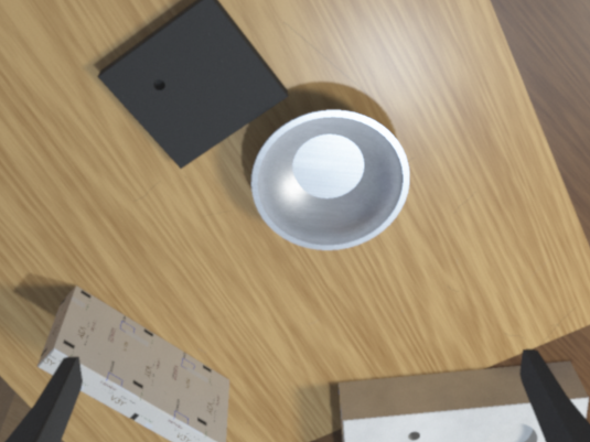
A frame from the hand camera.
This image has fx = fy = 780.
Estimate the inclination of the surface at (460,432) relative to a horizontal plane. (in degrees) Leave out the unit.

0

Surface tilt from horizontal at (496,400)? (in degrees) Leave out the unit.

89

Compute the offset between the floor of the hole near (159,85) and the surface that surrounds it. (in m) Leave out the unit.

0.006

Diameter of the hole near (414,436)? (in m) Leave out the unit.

0.009

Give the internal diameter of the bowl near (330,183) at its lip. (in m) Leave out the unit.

0.090

